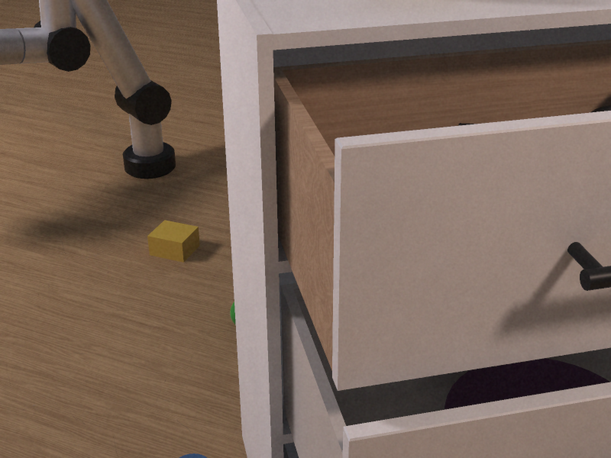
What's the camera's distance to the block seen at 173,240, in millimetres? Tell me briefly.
The block seen at 173,240 sits about 1216mm away.
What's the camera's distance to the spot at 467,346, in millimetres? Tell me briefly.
The spot at 467,346 sits about 483mm away.
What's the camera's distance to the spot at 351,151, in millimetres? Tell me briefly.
The spot at 351,151 sits about 405mm away.
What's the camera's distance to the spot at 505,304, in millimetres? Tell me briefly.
The spot at 505,304 sits about 474mm away.
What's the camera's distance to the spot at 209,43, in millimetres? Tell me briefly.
The spot at 209,43 sits about 2108mm away.
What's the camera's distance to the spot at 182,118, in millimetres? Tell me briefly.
The spot at 182,118 sits about 1690mm away.
